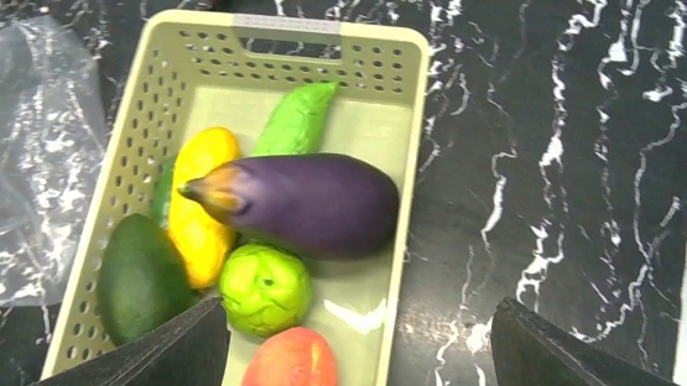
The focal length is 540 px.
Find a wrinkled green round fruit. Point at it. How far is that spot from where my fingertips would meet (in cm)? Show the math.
Where the fingertips would meet: pixel (358, 306), depth: about 14.9 cm
Wrinkled green round fruit: pixel (264, 285), depth: about 35.0 cm
Ahead = object depth - fingertip depth = 35.0 - 14.9 = 20.1 cm
Right of the fingertips: about -6.4 cm
Down from the fingertips: about 1.2 cm
Straight-line distance = sqrt(ahead^2 + right^2 + down^2) = sqrt(20.1^2 + (-6.4)^2 + 1.2^2) = 21.1 cm
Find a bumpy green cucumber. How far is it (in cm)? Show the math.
Pixel: (292, 134)
Edge pixels: (272, 112), (323, 127)
Size in the image = sqrt((323 - 272)^2 + (127 - 112)^2) = 53 px
Actual size: about 4.0 cm
Depth = focal length * actual size / size in the image = 540 * 4.0 / 53 = 40.8 cm
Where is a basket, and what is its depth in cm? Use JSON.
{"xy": [204, 83], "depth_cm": 45.9}
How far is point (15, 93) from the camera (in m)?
0.412
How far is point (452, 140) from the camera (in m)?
0.441
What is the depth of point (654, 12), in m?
0.461
